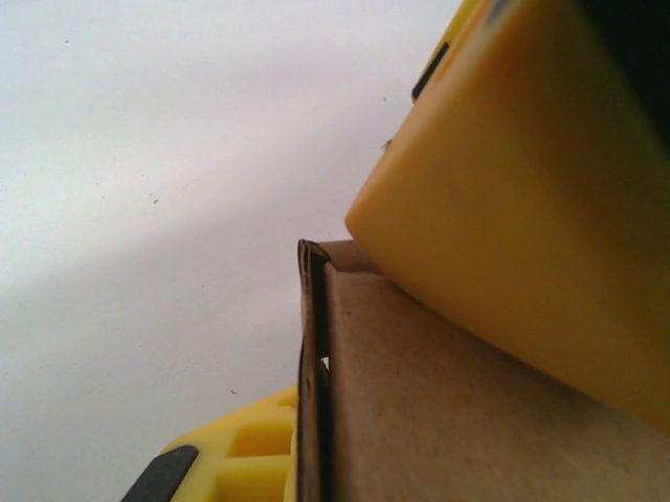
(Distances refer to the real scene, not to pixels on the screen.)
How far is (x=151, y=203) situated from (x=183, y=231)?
26 millimetres

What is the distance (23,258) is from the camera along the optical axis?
164 mm

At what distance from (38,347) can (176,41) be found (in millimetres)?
264

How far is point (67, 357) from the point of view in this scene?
140 millimetres

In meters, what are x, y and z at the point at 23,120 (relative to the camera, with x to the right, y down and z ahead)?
(-0.170, -0.072, 0.224)

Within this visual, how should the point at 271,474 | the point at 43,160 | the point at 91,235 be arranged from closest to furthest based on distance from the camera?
the point at 271,474 < the point at 91,235 < the point at 43,160

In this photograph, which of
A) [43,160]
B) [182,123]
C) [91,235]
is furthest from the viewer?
[182,123]

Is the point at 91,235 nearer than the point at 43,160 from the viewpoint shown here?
Yes

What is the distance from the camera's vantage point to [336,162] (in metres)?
0.237

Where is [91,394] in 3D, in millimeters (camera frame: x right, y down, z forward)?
(-78, 47, 133)

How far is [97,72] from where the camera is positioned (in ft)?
0.882

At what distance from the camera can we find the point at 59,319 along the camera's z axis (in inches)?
5.86

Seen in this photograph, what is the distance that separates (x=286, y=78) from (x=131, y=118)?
0.114m

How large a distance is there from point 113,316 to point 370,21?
376 millimetres

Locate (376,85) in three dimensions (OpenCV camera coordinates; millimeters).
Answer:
(34, -126, 312)

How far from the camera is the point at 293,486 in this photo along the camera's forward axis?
5.6 cm

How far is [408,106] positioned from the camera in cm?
29.7

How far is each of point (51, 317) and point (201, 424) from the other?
0.232ft

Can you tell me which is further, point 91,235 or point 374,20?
point 374,20

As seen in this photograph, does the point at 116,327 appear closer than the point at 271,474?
No

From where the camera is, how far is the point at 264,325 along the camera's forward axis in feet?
0.521

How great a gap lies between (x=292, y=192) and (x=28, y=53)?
8.58 inches

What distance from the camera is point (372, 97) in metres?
0.297
